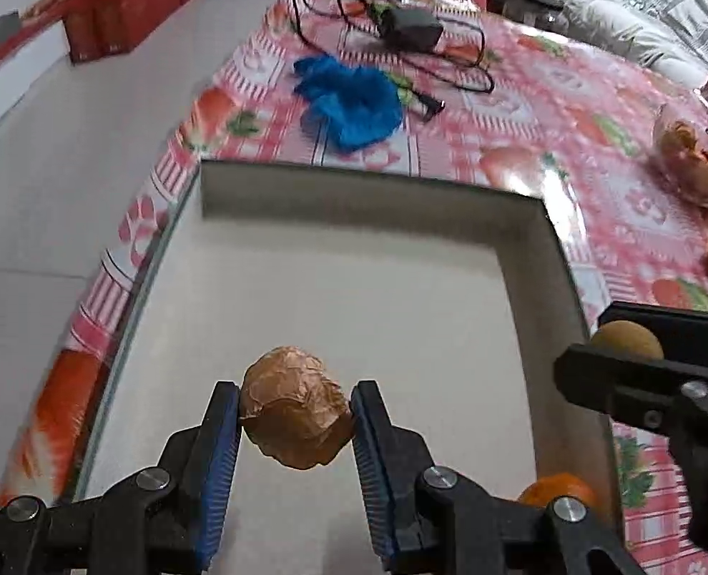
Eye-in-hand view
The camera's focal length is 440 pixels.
Say whether pixel [563, 522] is located less than 0.05 m from the camera that shot this.
No
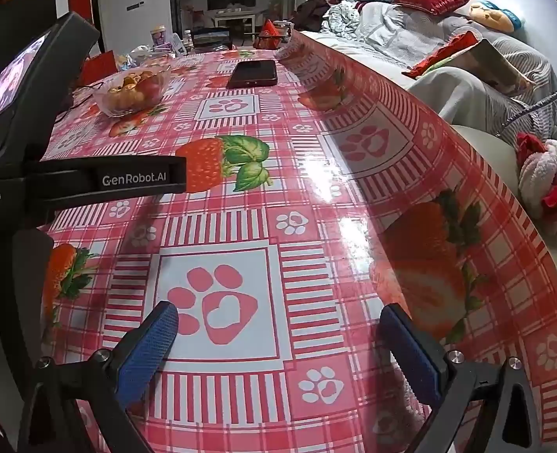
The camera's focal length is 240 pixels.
Say whether pixel [119, 181] is located less than 0.04 m from the camera that shot this.
No
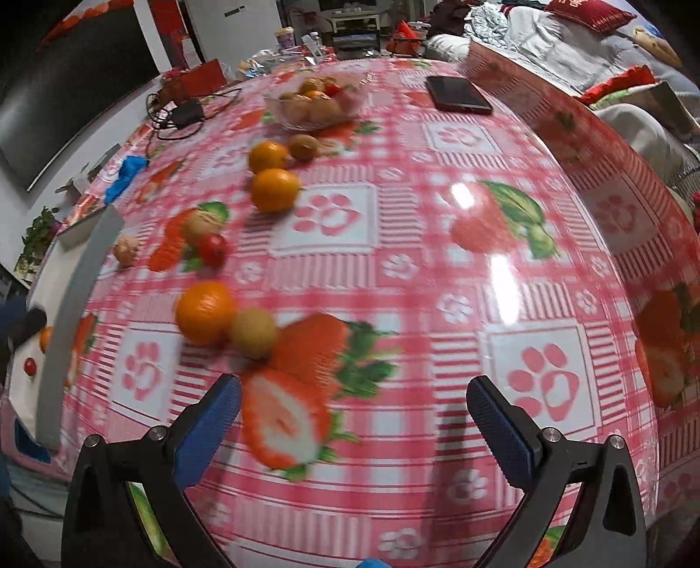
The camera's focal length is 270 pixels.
Say whether pixel [501, 298] is located less than 0.07 m from the camera that shot this.
No
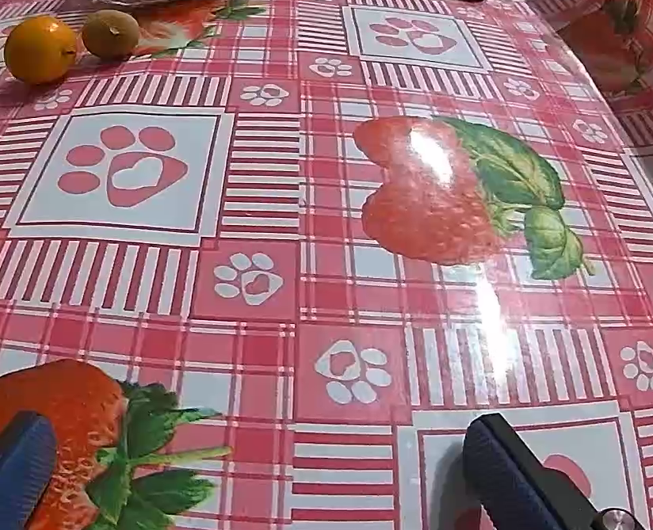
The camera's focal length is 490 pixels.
Say whether pixel [208, 68] is located less than 0.12 m from the camera that shot this.
No
